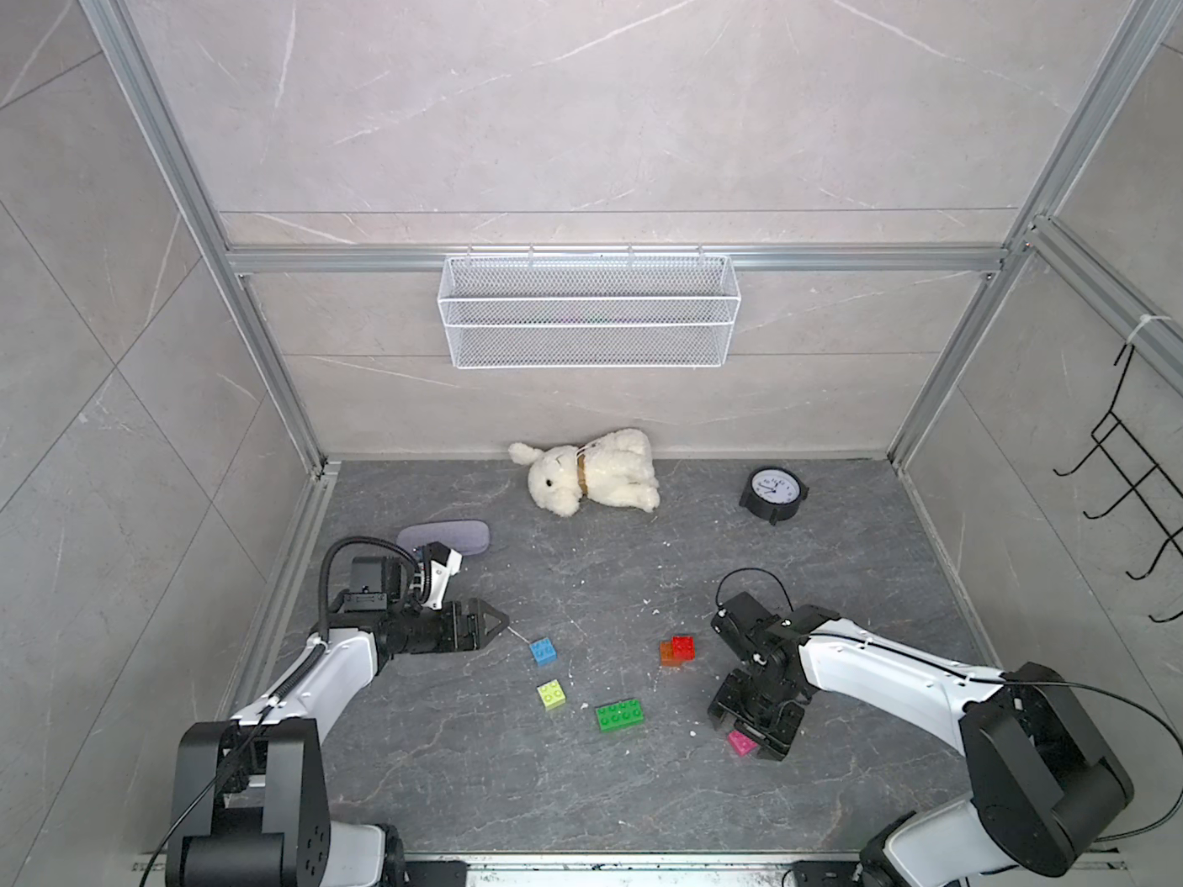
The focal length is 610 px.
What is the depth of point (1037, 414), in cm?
91.5
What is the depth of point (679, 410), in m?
1.178
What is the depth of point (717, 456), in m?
1.245
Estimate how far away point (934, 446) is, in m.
1.203
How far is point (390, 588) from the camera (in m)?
0.743
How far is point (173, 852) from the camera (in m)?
0.427
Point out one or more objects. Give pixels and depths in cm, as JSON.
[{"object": "black round clock", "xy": [772, 494], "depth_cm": 113.6}, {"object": "white plush dog toy", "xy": [615, 465], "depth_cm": 107.7}, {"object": "lime lego brick", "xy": [552, 694], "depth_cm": 90.1}]
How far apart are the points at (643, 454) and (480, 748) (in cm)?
55.3
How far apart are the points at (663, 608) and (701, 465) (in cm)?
33.9
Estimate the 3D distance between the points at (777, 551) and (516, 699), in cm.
52.2
